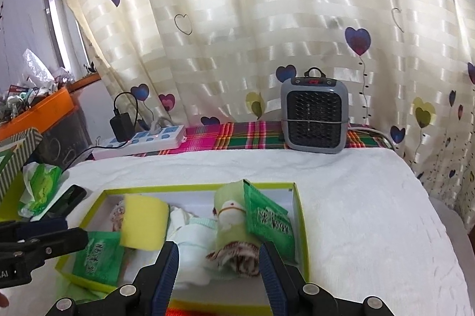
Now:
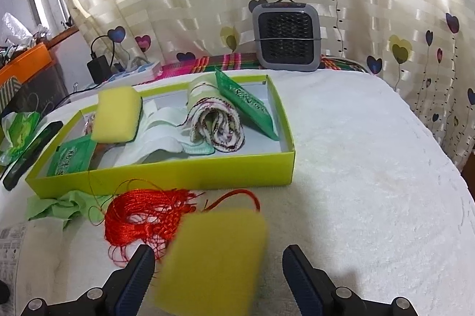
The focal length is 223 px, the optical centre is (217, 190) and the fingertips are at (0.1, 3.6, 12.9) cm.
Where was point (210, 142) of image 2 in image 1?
[235, 271]
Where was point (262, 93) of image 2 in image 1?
[287, 201]
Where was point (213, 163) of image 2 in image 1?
[237, 305]
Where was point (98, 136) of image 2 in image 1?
[127, 243]
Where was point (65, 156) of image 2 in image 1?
[93, 249]
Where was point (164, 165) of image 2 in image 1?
[195, 302]
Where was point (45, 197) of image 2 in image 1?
[76, 284]
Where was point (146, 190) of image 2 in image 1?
[176, 310]
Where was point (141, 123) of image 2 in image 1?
[169, 231]
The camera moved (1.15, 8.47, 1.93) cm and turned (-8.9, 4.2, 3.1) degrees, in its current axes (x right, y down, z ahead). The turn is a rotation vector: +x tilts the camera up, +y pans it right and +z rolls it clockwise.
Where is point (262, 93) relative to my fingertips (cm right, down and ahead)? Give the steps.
Match in image 1: (287, 201)
Lens distortion: too large to triangulate
Depth by eye ≈ 24.9 cm
Right of the camera ≈ 5.5 cm
Down from the camera ≈ -11.9 cm
Offset = (right, down, depth) − fingertips = (5.5, -11.9, 24.9) − (0.1, 3.6, 12.9) = (5.4, -15.5, 12.0) cm
If I closed now, would that point be between the fingertips? no
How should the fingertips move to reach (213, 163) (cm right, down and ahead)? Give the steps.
Match in image 1: (237, 305)
Lens distortion: too large to triangulate
Depth by eye ≈ 15.1 cm
Right of the camera = (x − centre x) × depth / focal length = (213 − 217) × 15.1 / 223 = -0.3 cm
Down from the camera = (y − centre y) × depth / focal length = (163 − 190) × 15.1 / 223 = -1.8 cm
Offset = (right, down, depth) − fingertips = (-0.3, -1.8, 15.1) − (0.1, 3.6, 12.9) = (-0.4, -5.4, 2.2) cm
If I closed now, would that point be between the fingertips? no
